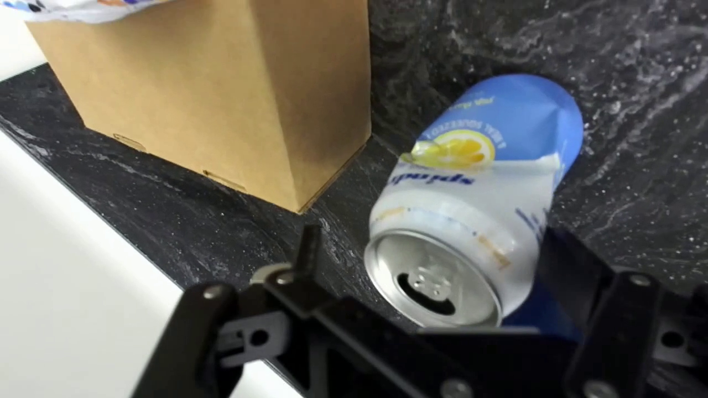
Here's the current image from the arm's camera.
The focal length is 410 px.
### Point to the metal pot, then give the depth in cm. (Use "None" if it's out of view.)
None

### Between point (311, 124) and point (87, 84), which is further from where the shot was taken?
point (87, 84)

### Find the can. Give the pixel, then the depth in cm. (Use "None" if it's out of view.)
(470, 194), 14cm

